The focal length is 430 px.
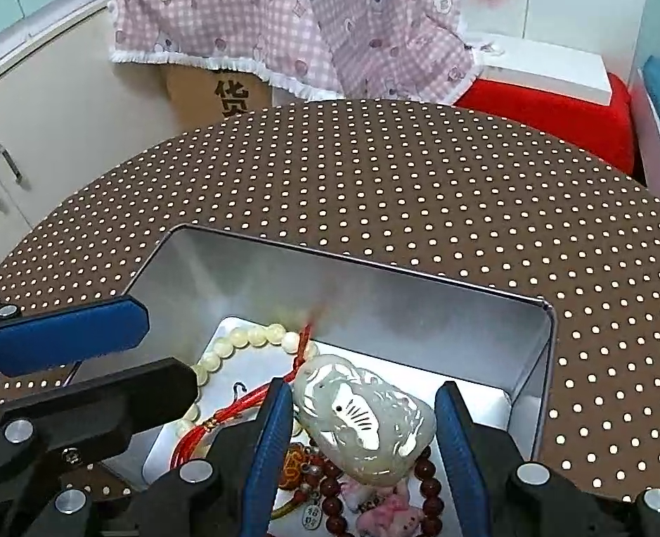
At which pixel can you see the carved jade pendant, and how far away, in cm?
(363, 424), 10.7 cm

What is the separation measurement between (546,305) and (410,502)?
88 millimetres

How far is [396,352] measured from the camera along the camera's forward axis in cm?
17.4

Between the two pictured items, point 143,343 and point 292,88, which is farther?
point 292,88

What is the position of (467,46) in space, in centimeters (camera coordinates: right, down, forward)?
(36.6, -61.5, 104.3)

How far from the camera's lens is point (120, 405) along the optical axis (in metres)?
0.090

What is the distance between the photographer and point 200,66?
0.898m

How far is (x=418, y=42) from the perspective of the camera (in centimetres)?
104.0

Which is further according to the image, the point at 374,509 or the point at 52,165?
the point at 52,165

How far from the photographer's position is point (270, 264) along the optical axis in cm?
16.0

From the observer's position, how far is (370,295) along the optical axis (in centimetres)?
15.1

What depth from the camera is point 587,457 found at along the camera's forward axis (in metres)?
0.144

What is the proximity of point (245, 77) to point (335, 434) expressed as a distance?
93.8 cm

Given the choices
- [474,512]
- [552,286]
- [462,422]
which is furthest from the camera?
[552,286]

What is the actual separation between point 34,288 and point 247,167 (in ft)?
0.585

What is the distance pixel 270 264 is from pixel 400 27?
42.43 inches

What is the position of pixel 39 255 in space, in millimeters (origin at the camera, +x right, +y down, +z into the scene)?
(-225, -11, 280)

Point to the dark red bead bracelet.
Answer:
[384, 529]

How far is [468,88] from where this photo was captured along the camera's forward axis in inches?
41.63
